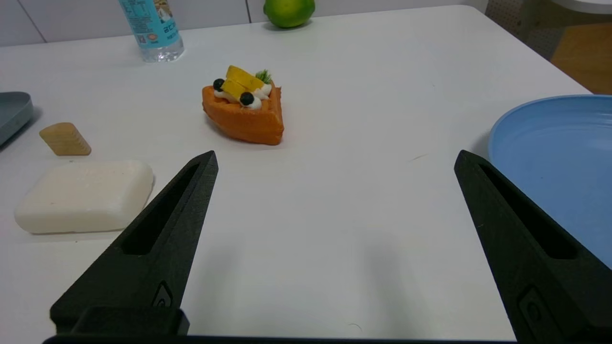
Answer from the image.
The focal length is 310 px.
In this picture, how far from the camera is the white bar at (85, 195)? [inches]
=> Approximately 9.2 in.
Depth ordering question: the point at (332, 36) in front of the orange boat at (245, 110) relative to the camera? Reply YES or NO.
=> NO
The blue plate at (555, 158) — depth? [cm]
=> 25.8 cm.
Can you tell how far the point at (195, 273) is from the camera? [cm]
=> Around 21.0 cm.
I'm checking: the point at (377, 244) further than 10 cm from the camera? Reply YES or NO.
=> YES
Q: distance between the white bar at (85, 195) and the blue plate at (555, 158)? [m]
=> About 0.379 m, straight-line.
